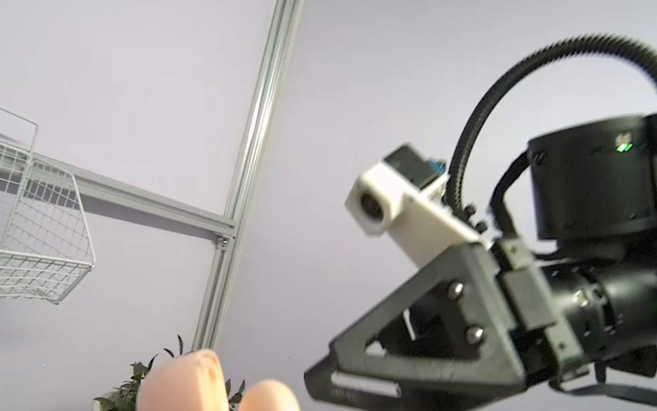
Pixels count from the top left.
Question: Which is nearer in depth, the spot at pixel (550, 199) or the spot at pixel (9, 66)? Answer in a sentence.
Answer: Comparing how far the spot at pixel (550, 199) and the spot at pixel (9, 66) are from the camera, the nearer is the spot at pixel (550, 199).

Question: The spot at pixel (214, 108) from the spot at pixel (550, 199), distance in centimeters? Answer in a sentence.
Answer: Between the spot at pixel (214, 108) and the spot at pixel (550, 199), the distance is 67.6 cm.

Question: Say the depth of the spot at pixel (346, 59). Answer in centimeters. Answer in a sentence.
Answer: Measured from the camera, the spot at pixel (346, 59) is 92.4 cm away.

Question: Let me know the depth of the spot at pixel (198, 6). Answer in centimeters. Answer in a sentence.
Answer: From the lens, the spot at pixel (198, 6) is about 74.5 cm away.

